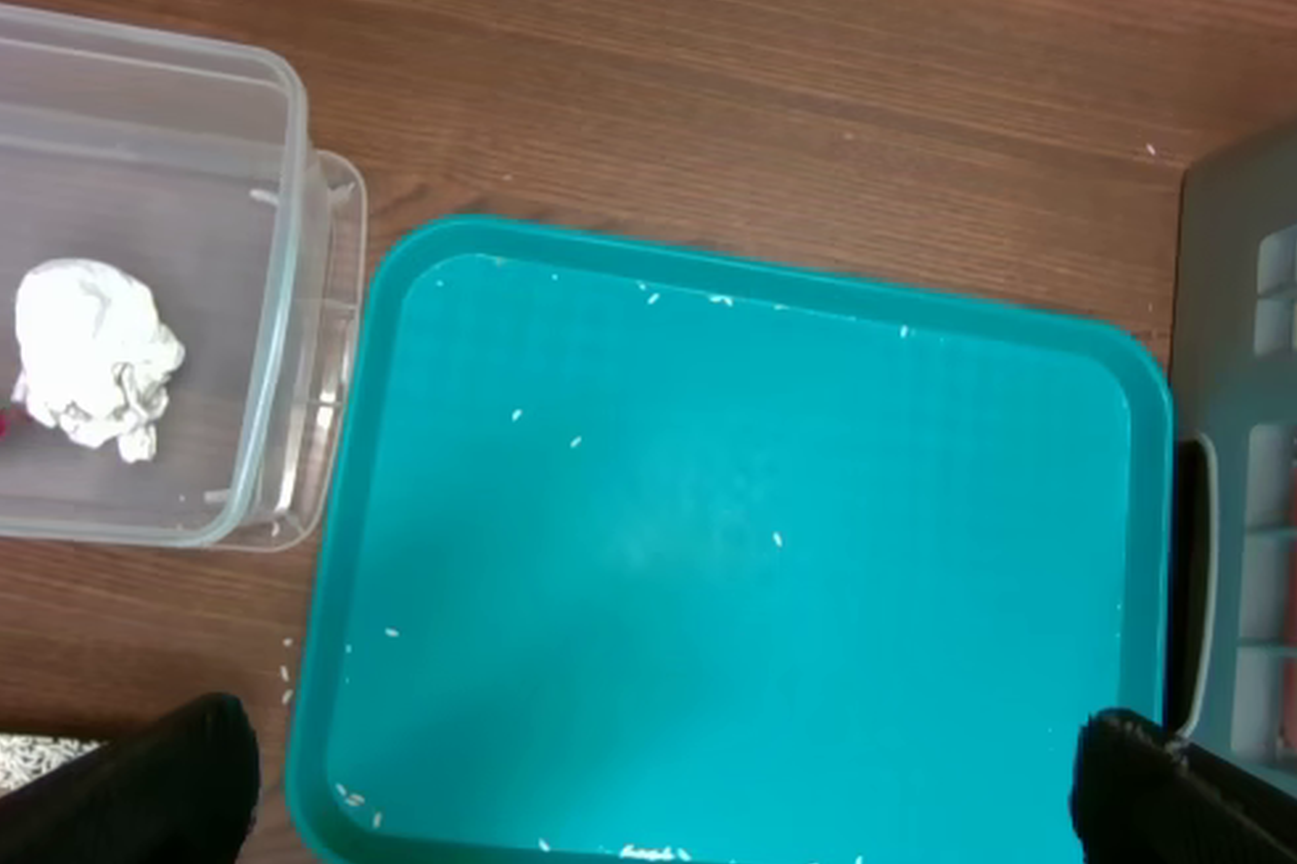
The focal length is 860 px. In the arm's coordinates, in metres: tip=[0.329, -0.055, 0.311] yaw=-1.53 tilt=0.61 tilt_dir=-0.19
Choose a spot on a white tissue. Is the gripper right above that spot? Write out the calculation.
White tissue: at (99, 344)
Where the gripper would land: (556, 601)
Gap right in the picture ≈ -0.192 m
Gap up in the picture ≈ 0.105 m
Picture right, in the arm's axes = (cos(yaw), sin(yaw)) = (cos(-1.53), sin(-1.53)) = (0.041, -0.999)
Picture up, in the arm's axes = (-sin(yaw), cos(yaw)) = (0.999, 0.041)
Move = gap right × picture right + gap up × picture up = -0.192 × (0.041, -0.999) + 0.105 × (0.999, 0.041) = (0.097, 0.196) m
New position = tip + move = (0.329, -0.055) + (0.097, 0.196) = (0.426, 0.141) m
Length of the move = √(0.097² + 0.196²) = 0.219 m
Lined up (within 0.02 m)? 0.219 ≥ 0.02, so no
